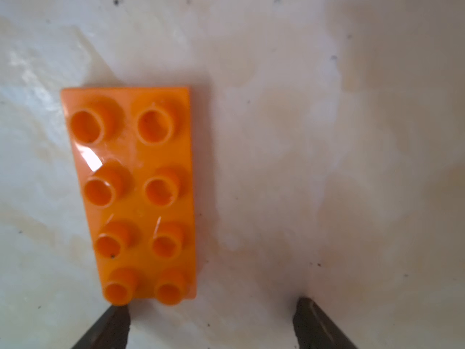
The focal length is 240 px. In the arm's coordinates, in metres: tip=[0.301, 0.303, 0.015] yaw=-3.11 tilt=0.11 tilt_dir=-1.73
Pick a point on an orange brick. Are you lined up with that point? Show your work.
Orange brick: pixel (134, 191)
Where the gripper would land: (211, 306)
Error right in the picture ~ -0.022 m
Error up in the picture ~ 0.052 m
Picture right, in the arm's axes = (cos(yaw), sin(yaw)) = (cos(-3.11), sin(-3.11)) = (-1.000, -0.032)
Picture up, in the arm's axes = (-sin(yaw), cos(yaw)) = (0.032, -1.000)
Move = error right * picture right + error up * picture up = -0.022 * (-1.000, -0.032) + 0.052 * (0.032, -1.000) = (0.024, -0.051) m
New position = tip + move = (0.301, 0.303) + (0.024, -0.051) = (0.325, 0.252) m
Distance to move = sqrt(0.024**2 + (-0.051)**2) = 0.056 m
Lined up (within 0.02 m)? 0.056 >= 0.02, so no
